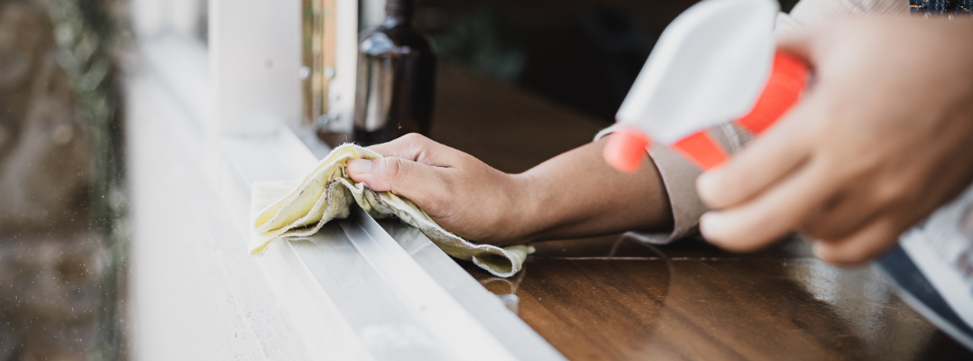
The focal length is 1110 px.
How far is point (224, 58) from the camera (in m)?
1.22
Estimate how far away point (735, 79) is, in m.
0.57
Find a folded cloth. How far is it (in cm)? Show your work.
Location: (337, 200)
Edges: (254, 189), (532, 251)
Apparent size = √((532 − 254)² + (251 − 189)²) = 285 px
Real size ≈ 23.0 cm
Distance = focal length × real size ÷ apparent size = 1110 × 23.0 ÷ 285 = 89.6 cm
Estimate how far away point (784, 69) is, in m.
0.58
